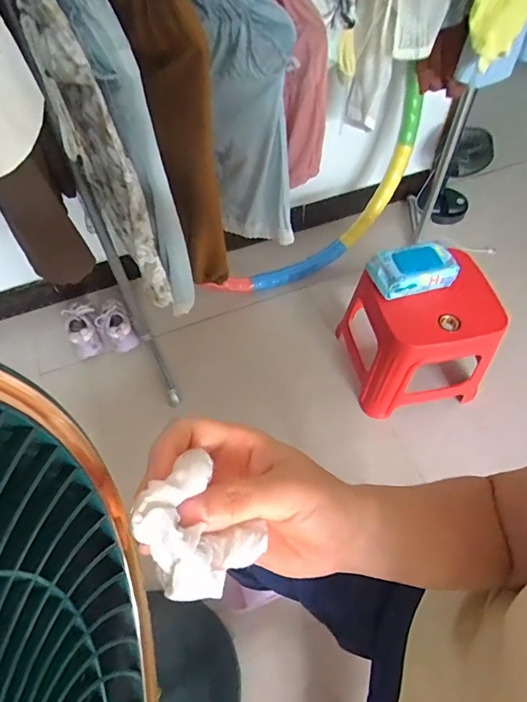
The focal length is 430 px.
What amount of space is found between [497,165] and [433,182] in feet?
0.911

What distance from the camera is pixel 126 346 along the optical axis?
3.864ft

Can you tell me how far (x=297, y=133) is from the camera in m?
0.740

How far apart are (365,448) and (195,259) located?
68.9cm

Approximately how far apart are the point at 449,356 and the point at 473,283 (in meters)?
0.163

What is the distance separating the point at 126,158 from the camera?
0.602 metres

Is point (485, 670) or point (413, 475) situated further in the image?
point (413, 475)

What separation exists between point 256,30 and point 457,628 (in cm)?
73.2

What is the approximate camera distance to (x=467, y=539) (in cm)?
33.0

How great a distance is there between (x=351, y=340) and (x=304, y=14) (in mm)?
754

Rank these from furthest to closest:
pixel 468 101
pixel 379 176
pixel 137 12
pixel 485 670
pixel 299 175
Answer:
1. pixel 379 176
2. pixel 468 101
3. pixel 299 175
4. pixel 137 12
5. pixel 485 670

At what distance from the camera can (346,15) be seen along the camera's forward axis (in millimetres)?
709

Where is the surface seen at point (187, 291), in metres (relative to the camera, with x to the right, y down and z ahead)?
(-0.146, -0.116, 0.842)

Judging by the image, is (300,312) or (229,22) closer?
(229,22)

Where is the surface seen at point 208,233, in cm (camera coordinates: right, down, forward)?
(-10.9, -23.3, 85.8)

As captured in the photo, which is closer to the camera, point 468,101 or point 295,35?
point 295,35

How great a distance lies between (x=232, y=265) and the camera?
4.672 feet

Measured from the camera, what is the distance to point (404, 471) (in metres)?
1.194

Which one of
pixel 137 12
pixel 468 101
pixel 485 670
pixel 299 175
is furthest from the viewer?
pixel 468 101

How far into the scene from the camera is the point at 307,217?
1.426m

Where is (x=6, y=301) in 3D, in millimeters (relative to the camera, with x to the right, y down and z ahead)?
(-716, -139, 1211)

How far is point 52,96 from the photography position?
0.636 metres

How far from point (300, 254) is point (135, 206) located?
82.3 centimetres
